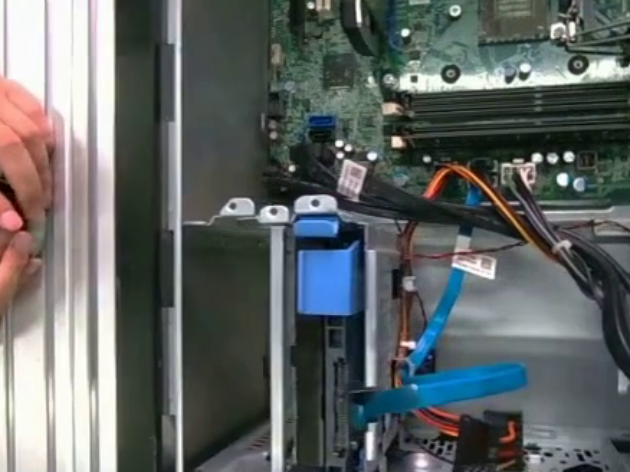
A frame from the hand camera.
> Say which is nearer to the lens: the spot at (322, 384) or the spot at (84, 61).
The spot at (322, 384) is nearer.
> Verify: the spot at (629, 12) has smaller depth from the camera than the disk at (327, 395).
Nope.
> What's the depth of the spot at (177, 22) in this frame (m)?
0.244m.
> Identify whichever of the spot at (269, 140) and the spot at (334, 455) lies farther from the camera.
The spot at (269, 140) is the more distant one.
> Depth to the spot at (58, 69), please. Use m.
0.471m or so.
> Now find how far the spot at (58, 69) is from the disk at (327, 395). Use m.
About 0.373m, straight-line.
